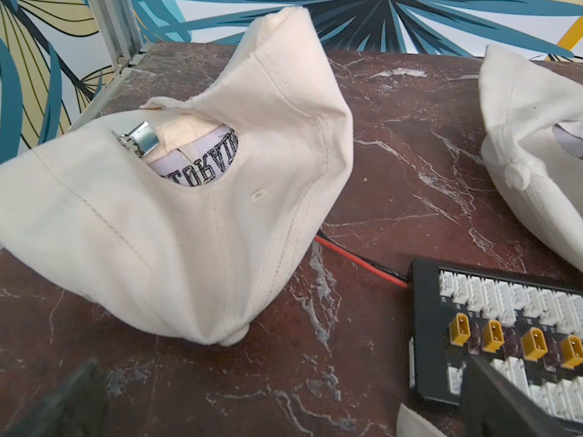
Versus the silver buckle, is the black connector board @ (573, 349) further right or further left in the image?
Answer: right
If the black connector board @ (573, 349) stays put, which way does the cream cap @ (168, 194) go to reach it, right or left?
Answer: right
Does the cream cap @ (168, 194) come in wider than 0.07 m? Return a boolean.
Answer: true
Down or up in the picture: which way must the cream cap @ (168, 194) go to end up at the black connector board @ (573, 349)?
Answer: down
